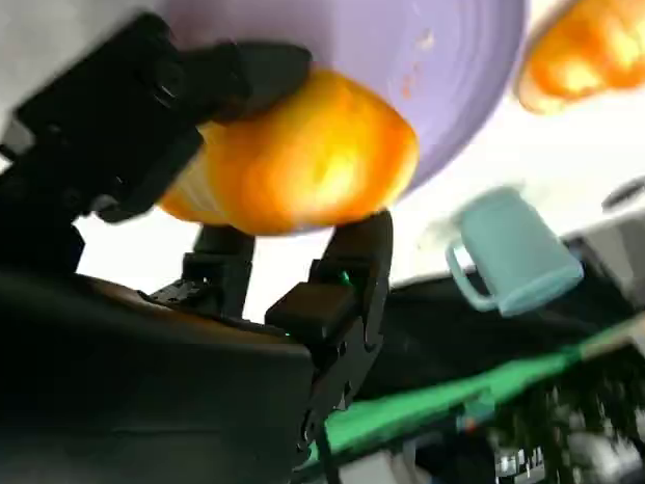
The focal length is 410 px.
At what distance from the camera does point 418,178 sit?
273 mm

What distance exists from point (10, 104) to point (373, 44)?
0.162 meters

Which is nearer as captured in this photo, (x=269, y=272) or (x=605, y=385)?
(x=269, y=272)

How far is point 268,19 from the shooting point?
17.4cm

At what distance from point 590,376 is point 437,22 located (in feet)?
13.465

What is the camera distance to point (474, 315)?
768 mm

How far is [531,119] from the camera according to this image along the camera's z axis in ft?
0.978

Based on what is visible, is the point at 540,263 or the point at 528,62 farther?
the point at 540,263

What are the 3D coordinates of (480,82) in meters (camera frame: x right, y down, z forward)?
(0.086, -0.088, 0.224)

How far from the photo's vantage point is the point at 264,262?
0.341 meters

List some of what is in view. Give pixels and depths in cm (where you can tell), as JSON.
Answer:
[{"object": "bread", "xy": [300, 162]}, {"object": "lavender plate", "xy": [455, 57], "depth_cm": 21.6}]

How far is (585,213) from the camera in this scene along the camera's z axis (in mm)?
493

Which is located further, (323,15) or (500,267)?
(500,267)

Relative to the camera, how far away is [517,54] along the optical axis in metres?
0.203

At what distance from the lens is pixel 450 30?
0.203m

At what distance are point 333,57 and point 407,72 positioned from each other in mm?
46

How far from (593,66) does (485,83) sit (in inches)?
2.24

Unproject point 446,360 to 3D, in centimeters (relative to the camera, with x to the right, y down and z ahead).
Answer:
(21.9, 21.2, 72.0)
